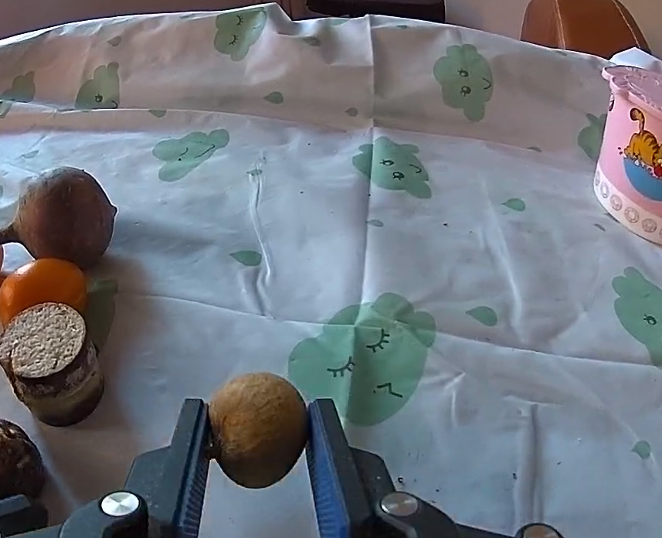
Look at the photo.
What's the camera depth reading for the point at (253, 355)?
Looks like 16.4 cm.

Need the farther of the worktop at (480, 300) and the point at (257, 362) from the camera.
I'd go with the worktop at (480, 300).

The point at (341, 8) nearer to the lens than the point at (507, 326)? True or false?
false

Which is at a greater distance from the camera, the point at (473, 86) or the point at (57, 211)?
The point at (473, 86) is further away.

Distance between the point at (257, 362) and the worktop at (480, 300) please
Around 9.6 cm.

Would you say the point at (512, 428) lies more than 30 cm from where the camera is? True or false?
false

I want to know how far the point at (341, 8) is from the point at (57, 211).
Somewhere around 191.5 cm.

In the actual world, the point at (253, 355) is how far from the point at (512, 428)?
~9.5 cm

